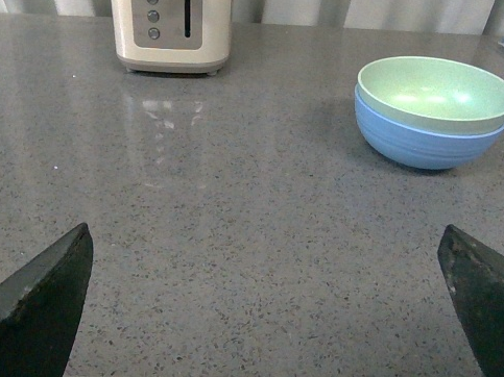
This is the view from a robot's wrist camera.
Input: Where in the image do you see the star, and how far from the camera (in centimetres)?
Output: No star in view, so I can't say.
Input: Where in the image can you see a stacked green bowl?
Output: column 433, row 92
